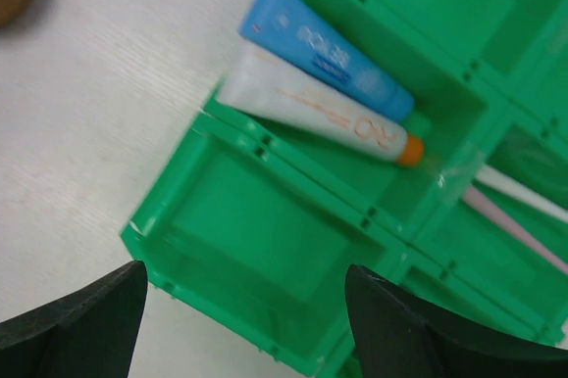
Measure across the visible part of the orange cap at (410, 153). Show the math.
Real size ≈ 2.5 cm
Edges: (405, 166), (418, 138)
Apparent size = √((418 − 405)² + (166 − 138)²) = 31 px
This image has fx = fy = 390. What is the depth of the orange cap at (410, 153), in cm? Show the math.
Distance = focal length × real size / apparent size = 390 × 2.5 / 31 = 31.5 cm
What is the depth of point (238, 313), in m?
0.28
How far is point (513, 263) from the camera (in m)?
0.35
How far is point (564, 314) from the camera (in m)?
0.32
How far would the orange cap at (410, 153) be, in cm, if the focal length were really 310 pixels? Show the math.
Distance = focal length × real size / apparent size = 310 × 2.5 / 31 = 25.0 cm
